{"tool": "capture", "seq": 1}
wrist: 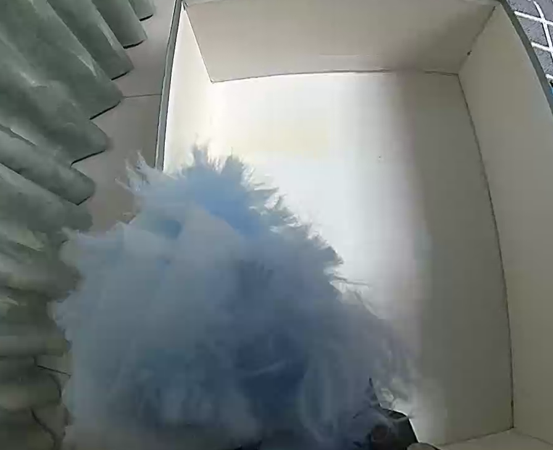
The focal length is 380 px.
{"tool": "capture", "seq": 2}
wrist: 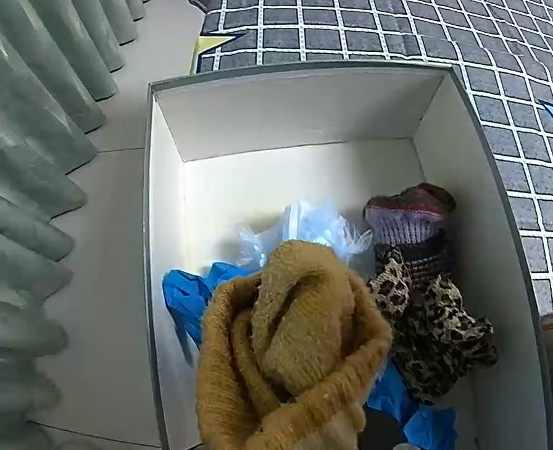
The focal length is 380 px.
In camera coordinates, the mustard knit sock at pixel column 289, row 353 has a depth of 70 millimeters.
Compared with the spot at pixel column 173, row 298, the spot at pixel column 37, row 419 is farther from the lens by 519 millimeters.
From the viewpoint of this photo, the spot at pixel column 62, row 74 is 777 millimeters away.
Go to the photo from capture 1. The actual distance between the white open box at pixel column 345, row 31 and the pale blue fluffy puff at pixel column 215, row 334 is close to 240 millimeters.
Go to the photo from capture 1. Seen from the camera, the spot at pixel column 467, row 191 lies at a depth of 245 millimeters.
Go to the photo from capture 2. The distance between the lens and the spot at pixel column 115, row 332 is 800 millimeters.
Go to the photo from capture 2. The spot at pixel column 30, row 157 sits 697 millimeters from the camera.
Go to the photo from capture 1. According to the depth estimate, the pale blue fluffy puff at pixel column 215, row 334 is 55 millimeters from the camera.
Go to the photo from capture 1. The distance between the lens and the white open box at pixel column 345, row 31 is 233 millimeters.
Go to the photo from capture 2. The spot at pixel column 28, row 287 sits 732 millimeters from the camera.
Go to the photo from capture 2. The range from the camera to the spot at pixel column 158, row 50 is 1120 millimeters.
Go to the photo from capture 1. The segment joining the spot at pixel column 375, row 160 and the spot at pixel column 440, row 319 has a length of 116 millimeters.
